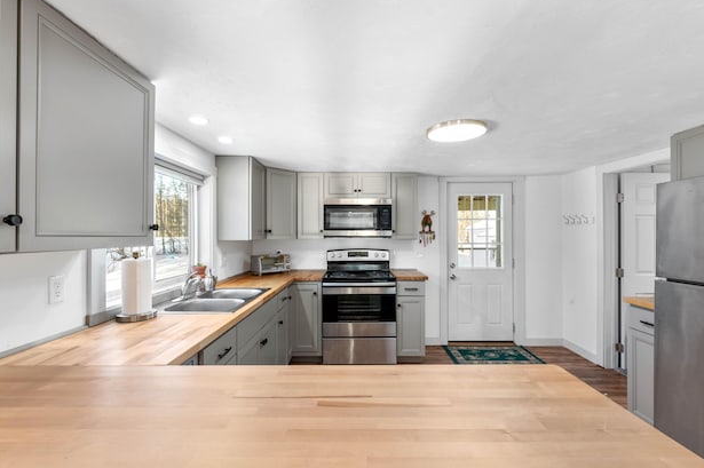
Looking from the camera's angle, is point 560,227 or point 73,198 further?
point 560,227

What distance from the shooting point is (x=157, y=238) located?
2350mm

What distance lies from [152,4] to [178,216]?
1.93m

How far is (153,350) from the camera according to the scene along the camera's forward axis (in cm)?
129

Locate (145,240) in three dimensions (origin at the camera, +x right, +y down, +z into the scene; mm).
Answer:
(-926, 31, 1450)

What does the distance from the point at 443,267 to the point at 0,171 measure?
3788 millimetres

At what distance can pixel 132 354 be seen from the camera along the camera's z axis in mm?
1240

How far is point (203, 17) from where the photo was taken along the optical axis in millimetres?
1074

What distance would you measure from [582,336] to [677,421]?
1884mm

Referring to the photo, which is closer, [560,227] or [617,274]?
[617,274]

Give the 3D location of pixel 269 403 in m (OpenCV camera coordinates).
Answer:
(-0.20, 0.41, 0.78)

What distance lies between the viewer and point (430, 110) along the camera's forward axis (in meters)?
1.88

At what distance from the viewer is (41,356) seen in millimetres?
1184

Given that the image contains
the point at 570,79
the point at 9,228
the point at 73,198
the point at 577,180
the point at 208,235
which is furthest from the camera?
the point at 577,180

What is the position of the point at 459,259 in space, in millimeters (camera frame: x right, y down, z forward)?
(1316, 310, 4018)

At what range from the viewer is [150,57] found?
1.31 meters

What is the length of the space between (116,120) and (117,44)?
0.28m

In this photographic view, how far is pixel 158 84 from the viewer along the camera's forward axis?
61.0 inches

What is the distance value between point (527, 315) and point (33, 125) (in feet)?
14.8

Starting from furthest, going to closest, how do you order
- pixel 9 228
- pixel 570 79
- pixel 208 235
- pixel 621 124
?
pixel 208 235, pixel 621 124, pixel 570 79, pixel 9 228

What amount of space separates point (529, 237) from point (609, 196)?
91cm

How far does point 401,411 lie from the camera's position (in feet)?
2.48
